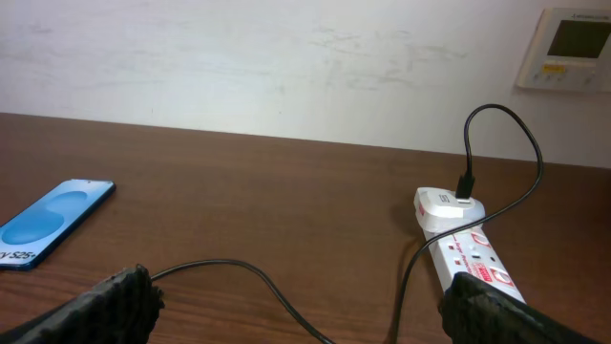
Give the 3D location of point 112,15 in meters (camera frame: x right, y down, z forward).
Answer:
(-0.347, -0.283, 0.559)

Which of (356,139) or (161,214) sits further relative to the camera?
(356,139)

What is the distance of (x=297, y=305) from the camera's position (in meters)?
0.289

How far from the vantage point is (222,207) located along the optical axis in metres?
0.416

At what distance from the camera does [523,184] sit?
20.88 inches

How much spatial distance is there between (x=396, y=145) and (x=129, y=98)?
0.552 m

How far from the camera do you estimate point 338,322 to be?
0.275m

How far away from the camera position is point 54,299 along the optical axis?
277 mm

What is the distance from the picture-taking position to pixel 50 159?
501mm

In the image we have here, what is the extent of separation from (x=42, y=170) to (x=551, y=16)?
0.833m

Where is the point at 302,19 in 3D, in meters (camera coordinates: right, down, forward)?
(-0.001, -0.262, 0.535)

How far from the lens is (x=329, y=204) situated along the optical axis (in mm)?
438

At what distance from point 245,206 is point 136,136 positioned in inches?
12.90

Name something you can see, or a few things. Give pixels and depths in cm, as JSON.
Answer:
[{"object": "thermostat panel", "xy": [568, 48], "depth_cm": 50.5}]

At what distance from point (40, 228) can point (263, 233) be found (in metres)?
0.248

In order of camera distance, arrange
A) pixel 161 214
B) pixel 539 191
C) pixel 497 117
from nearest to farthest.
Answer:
pixel 161 214
pixel 539 191
pixel 497 117

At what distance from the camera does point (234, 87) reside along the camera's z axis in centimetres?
60.0

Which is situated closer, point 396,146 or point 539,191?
point 539,191
